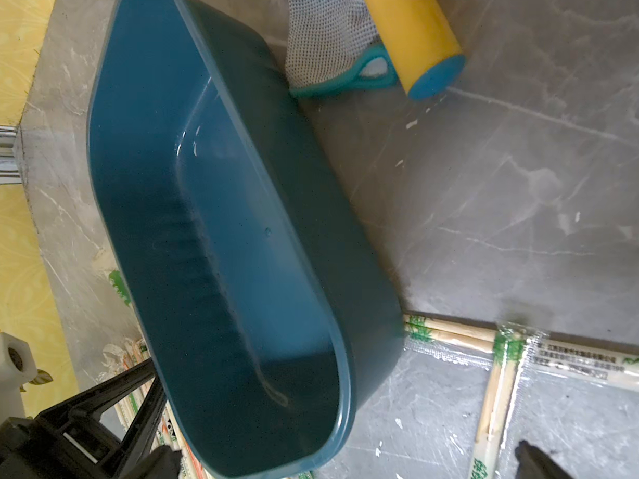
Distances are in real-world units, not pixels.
The point at (425, 249) lies at a distance from the point at (408, 164) of about 0.040 m.
Relative to the camera, the point at (175, 141) sits at a depth of 0.270 m.
Between the point at (23, 38) and the point at (408, 164), the lens is nearest to the point at (408, 164).
In this photo, of the point at (425, 249) and the point at (507, 50), the one closer to the camera is the point at (507, 50).
The point at (470, 255) appears at a camera distance of 0.157 m.
Straight-line distance, the point at (175, 141) to the point at (534, 22): 0.232 m.
